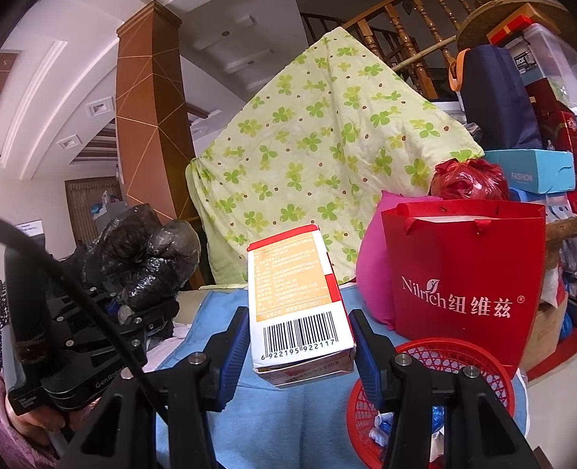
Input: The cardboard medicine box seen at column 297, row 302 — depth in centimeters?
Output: About 10.6cm from the camera.
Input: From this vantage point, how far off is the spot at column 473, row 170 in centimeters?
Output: About 43.2cm.
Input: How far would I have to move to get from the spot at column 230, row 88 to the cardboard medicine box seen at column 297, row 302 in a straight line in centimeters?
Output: It's about 396.9cm.
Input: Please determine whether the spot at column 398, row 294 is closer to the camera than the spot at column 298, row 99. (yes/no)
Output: Yes.
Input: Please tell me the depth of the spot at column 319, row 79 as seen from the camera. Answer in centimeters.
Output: About 113.9cm.
